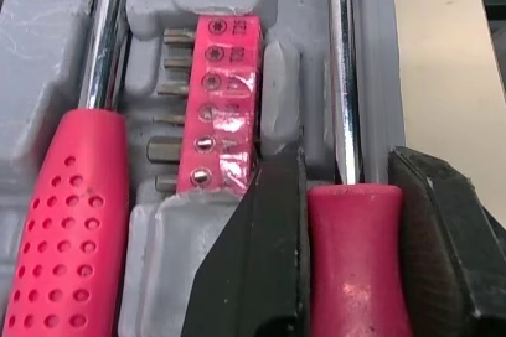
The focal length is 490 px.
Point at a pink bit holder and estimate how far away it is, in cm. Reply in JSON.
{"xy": [218, 117], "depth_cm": 11.2}
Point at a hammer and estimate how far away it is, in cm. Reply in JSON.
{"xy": [94, 66], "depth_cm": 11.8}
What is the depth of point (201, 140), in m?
0.109
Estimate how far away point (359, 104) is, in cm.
11.3
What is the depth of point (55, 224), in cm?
9.9
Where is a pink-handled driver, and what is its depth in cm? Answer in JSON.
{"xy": [341, 41], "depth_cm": 11.1}
